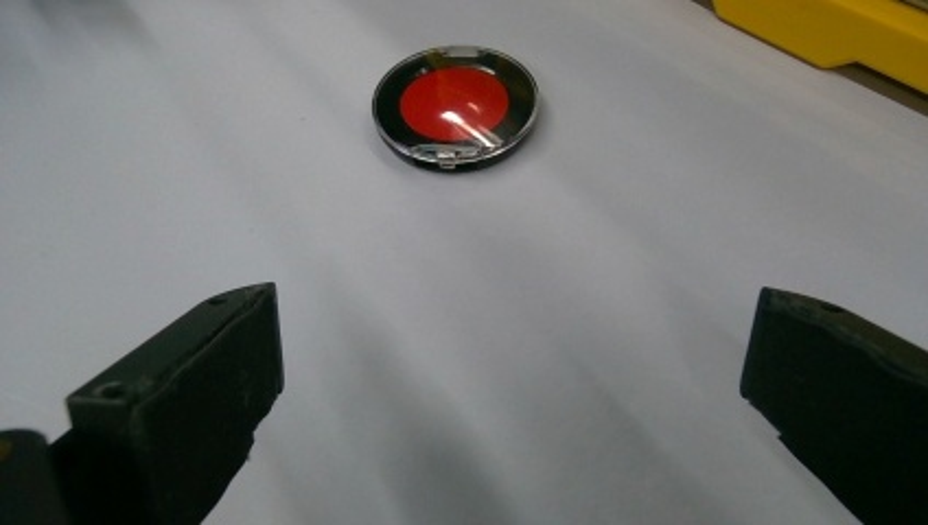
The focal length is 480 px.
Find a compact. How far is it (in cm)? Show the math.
Position in the image: (456, 97)
Edge pixels: (373, 108), (537, 108)
Size in the image = 537 − 373 = 164 px
Real size ≈ 6.1 cm
Distance = focal length × real size ÷ size in the image = 480 × 6.1 ÷ 164 = 17.9 cm
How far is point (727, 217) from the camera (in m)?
0.154
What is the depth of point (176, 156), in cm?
18.2
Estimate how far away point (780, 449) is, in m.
0.118
